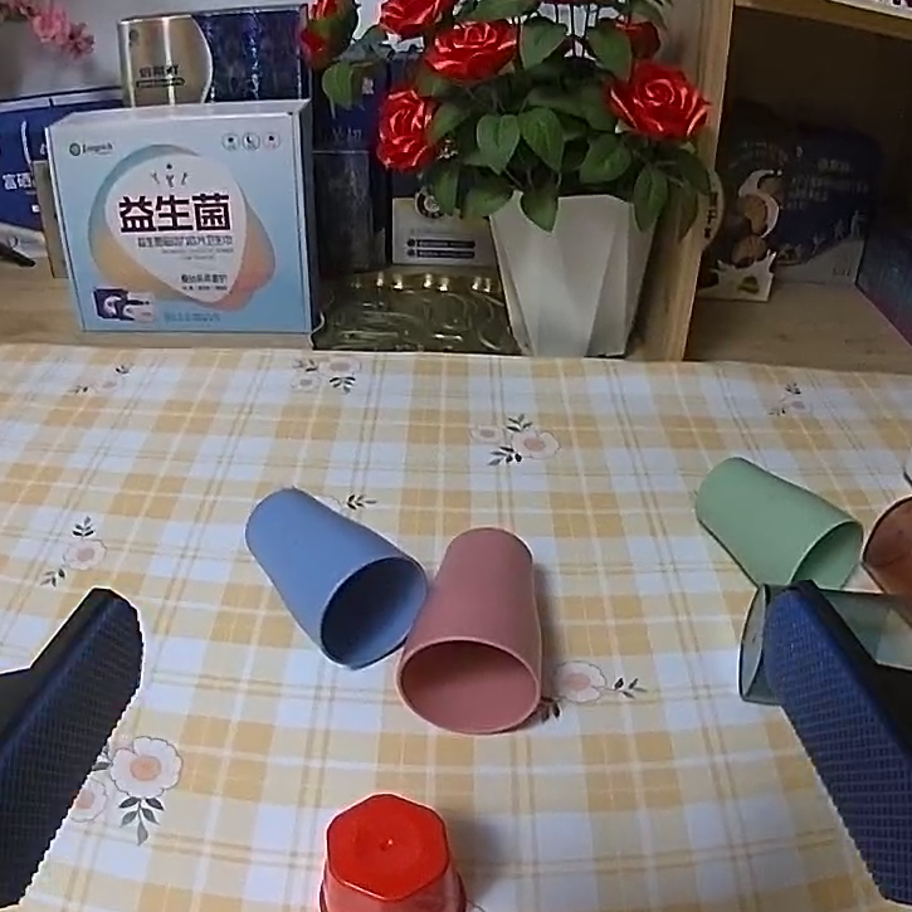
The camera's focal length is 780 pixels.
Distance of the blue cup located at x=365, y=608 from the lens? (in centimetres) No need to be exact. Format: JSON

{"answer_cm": 43}

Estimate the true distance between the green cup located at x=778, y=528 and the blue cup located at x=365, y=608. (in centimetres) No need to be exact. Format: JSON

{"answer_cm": 25}

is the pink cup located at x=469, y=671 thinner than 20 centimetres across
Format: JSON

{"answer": true}

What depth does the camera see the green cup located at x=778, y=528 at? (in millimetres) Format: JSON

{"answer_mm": 431}

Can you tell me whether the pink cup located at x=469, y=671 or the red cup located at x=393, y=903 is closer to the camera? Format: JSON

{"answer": "red cup"}

